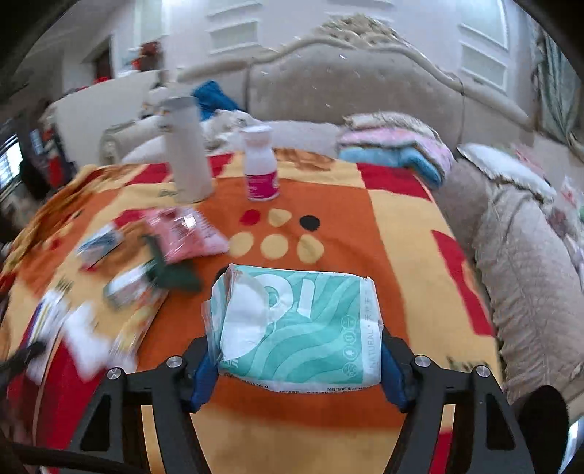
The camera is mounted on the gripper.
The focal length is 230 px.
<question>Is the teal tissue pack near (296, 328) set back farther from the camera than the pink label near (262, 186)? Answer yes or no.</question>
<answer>No.</answer>
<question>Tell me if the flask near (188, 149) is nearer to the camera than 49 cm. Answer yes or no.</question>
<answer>Yes.</answer>
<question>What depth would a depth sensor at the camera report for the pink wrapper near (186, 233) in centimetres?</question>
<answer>Approximately 21.1 cm.</answer>
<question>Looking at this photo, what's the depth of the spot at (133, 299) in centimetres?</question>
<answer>Approximately 19.4 cm.</answer>
